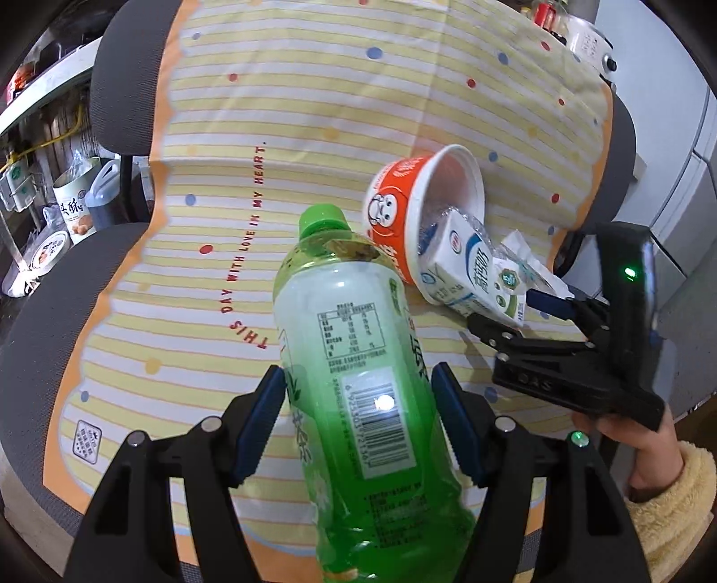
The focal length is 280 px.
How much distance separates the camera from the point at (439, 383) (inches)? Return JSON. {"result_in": 4.0}
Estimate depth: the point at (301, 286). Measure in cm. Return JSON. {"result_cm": 11.0}
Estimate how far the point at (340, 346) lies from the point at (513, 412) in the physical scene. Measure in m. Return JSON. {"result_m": 0.179}
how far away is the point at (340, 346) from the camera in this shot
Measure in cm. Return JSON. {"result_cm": 10.0}
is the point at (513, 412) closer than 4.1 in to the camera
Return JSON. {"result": false}
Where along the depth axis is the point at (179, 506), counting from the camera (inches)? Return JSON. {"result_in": 4.1}
